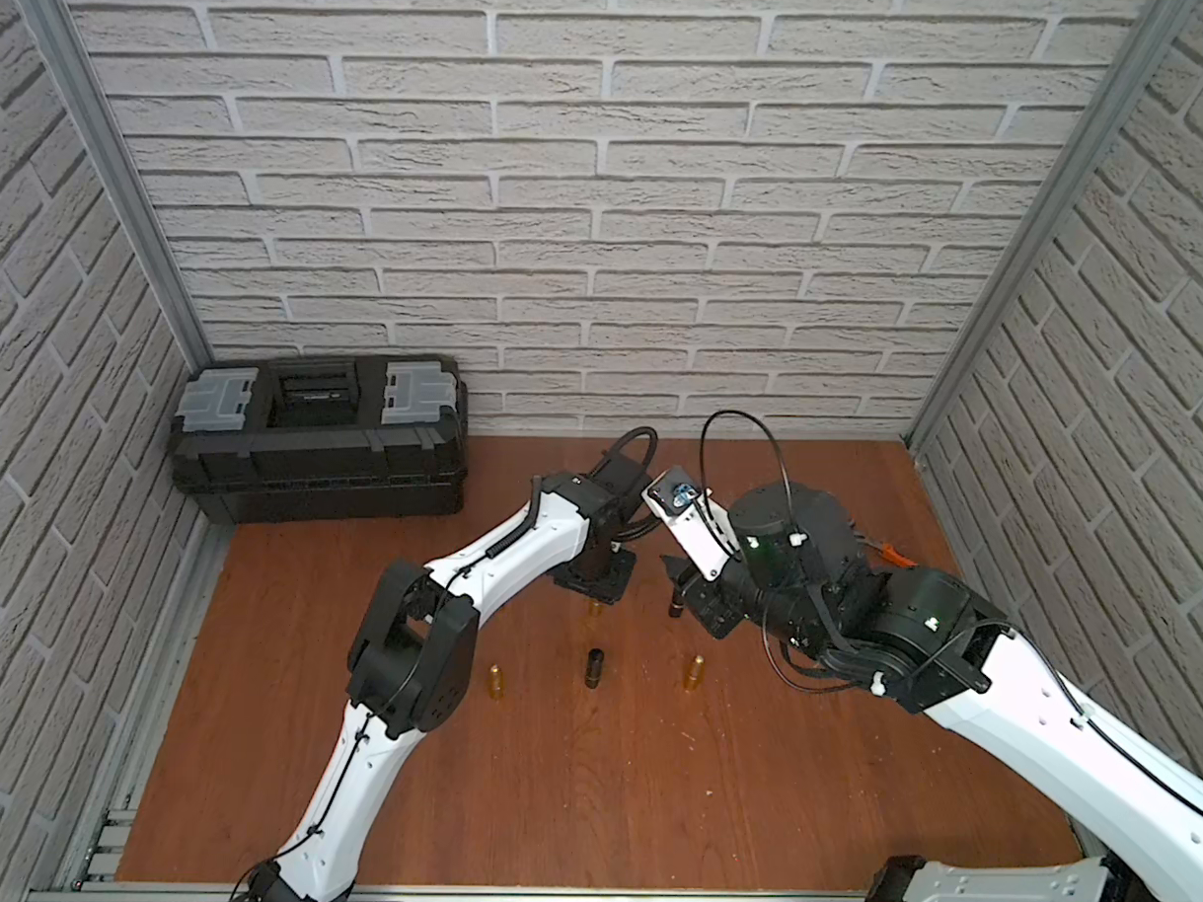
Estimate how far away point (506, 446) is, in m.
1.227
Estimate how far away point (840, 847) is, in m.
0.825
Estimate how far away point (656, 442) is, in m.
0.886
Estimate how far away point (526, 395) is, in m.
1.218
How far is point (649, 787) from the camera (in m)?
0.861
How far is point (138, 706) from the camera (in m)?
0.971
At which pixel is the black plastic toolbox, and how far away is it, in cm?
(329, 435), 98.2 cm
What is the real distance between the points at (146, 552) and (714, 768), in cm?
81.8
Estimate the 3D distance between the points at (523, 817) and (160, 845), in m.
0.417
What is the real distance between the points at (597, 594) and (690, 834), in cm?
29.7
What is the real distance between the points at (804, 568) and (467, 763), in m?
0.563
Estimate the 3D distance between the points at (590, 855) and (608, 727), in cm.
15.2
